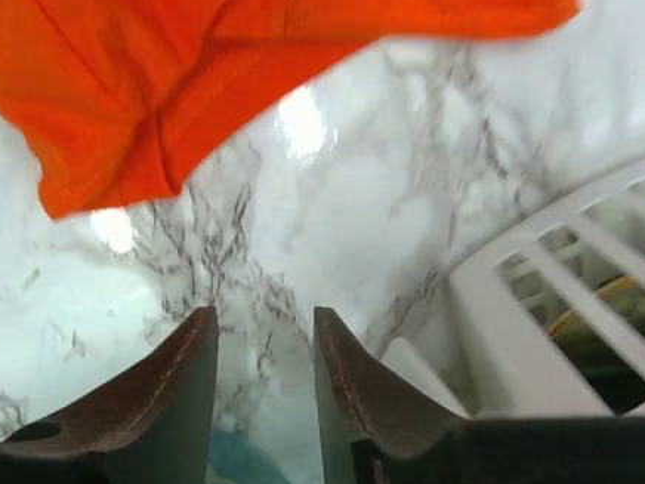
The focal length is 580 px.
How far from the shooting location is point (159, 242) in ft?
0.839

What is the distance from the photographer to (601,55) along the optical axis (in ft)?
0.825

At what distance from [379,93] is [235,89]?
2.34 inches

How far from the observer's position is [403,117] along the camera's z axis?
249mm

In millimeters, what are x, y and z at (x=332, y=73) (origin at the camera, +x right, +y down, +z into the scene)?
(4, -68, 234)

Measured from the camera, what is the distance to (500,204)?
27.8 cm

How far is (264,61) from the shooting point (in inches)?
8.70

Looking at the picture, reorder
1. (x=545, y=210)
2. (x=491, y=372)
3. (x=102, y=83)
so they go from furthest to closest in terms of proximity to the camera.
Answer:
(x=545, y=210) → (x=491, y=372) → (x=102, y=83)

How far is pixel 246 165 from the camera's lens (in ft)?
0.807

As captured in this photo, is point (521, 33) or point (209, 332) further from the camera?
point (521, 33)

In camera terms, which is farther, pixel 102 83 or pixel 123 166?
pixel 123 166

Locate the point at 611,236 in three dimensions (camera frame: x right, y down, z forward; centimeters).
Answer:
(11.2, -0.2, 23.0)

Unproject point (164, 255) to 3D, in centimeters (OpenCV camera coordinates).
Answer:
(-7.1, 0.6, 25.9)

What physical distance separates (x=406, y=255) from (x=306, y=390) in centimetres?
9.3

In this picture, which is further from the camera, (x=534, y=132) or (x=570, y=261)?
(x=534, y=132)

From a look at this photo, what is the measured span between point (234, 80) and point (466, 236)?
0.133 m

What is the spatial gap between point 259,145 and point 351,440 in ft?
0.616

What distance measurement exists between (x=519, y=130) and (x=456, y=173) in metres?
0.033

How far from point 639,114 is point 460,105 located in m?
0.086

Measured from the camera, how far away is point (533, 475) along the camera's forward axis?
0.106 feet

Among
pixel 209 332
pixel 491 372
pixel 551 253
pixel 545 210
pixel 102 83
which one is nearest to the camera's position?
pixel 209 332

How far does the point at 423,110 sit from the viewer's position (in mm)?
249

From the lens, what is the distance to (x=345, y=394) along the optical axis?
9.0 cm
